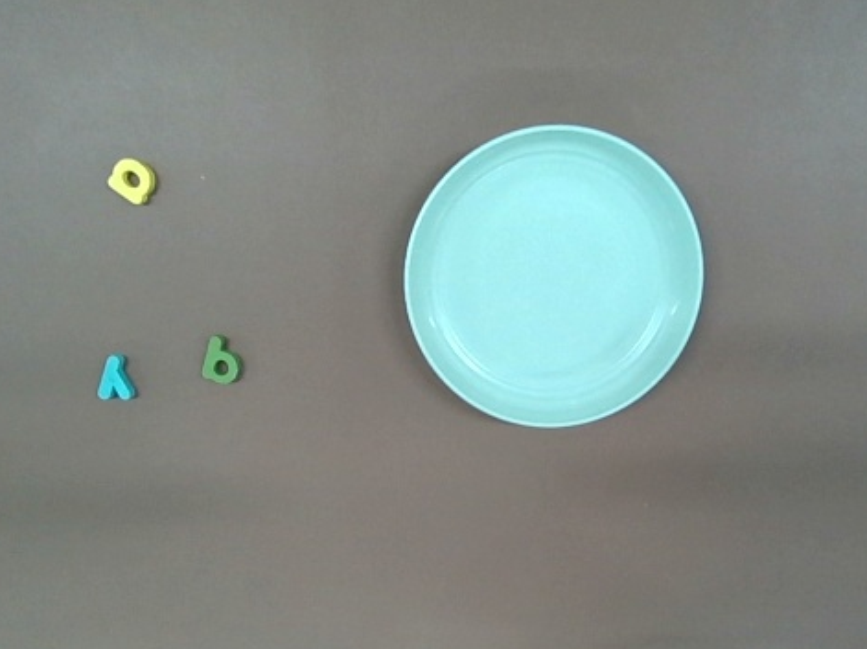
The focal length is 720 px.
<question>Can you estimate how wide the green plate actually is?</question>
<answer>199 millimetres</answer>
<question>How far do you reckon the green plate seen at (553, 274) is from the dark green looped letter seen at (223, 361)?</question>
<answer>244 millimetres</answer>
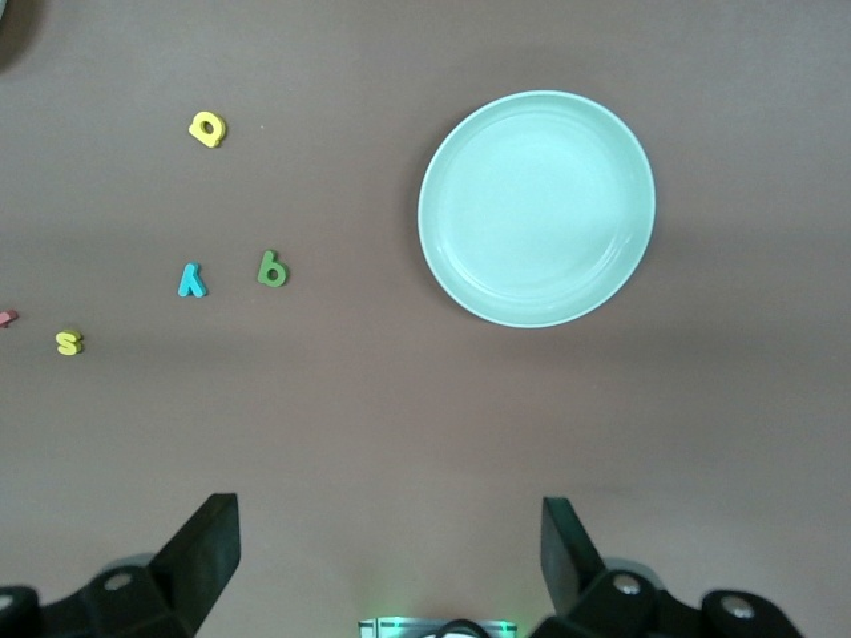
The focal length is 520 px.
<question>Can you estimate how wide the empty green plate actually is?</question>
<answer>200 millimetres</answer>
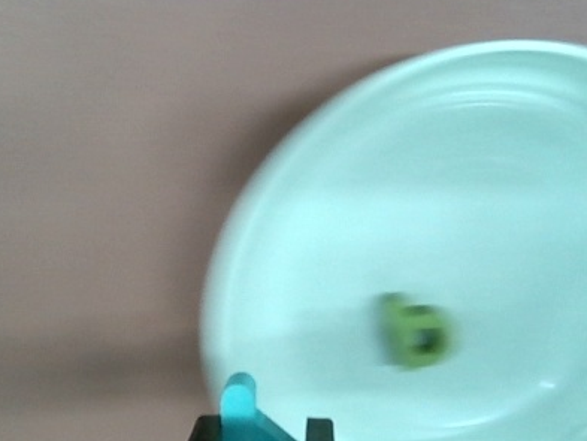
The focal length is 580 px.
<question>Can you estimate how wide the dark green letter actually is?</question>
<answer>26 millimetres</answer>
